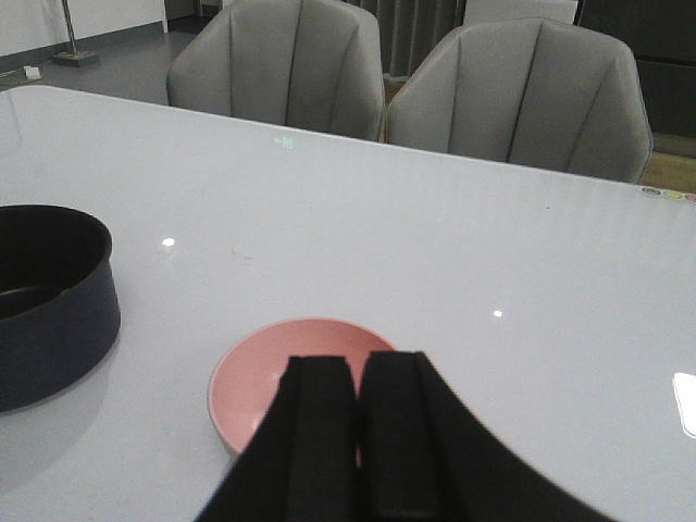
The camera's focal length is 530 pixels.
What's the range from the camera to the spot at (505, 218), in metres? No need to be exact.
About 0.69 m.

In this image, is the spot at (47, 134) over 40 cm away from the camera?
Yes.

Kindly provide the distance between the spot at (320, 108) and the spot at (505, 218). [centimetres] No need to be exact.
About 60 cm.

